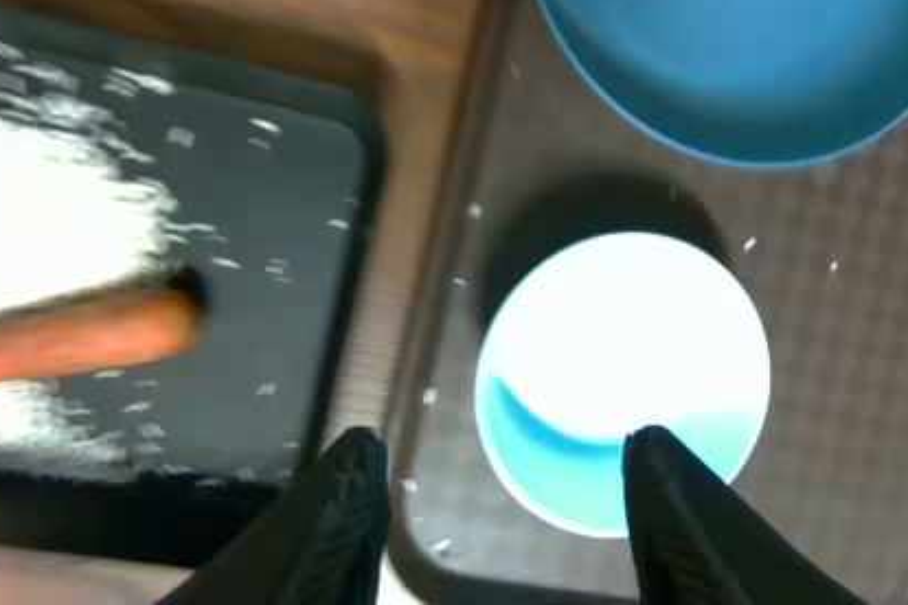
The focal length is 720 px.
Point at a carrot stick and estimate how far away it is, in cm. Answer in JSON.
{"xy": [130, 329], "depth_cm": 26.8}
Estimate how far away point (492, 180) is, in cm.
31.4
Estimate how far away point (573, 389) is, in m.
0.32
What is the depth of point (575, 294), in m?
0.31
